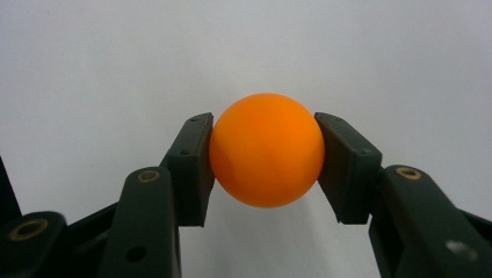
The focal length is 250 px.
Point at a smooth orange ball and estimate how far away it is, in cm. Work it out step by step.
Location: (267, 146)
Edges: (241, 99), (292, 201)
Size in the image = sqrt((292 - 241)^2 + (201 - 99)^2) = 114 px
True size ≈ 4.2 cm
Distance = focal length * true size / size in the image = 250 * 4.2 / 114 = 9.2 cm
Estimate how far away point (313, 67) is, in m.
0.162
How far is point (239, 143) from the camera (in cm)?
8.8
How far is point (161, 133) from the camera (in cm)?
16.5
